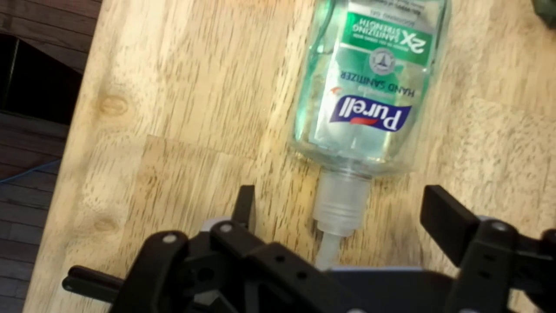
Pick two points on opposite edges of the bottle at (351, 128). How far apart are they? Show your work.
Real size ≈ 6.2 cm
Endpoints: (295, 118), (414, 140)
Apparent size = √((414 − 295)² + (140 − 118)²) = 121 px
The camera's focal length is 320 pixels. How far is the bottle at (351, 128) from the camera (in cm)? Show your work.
Depth = focal length × real size / apparent size = 320 × 6.2 / 121 = 16.4 cm
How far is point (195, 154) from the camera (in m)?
0.184
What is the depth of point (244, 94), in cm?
18.7
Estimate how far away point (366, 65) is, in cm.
15.3
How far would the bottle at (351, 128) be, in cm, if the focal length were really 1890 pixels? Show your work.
Depth = focal length × real size / apparent size = 1890 × 6.2 / 121 = 96.8 cm
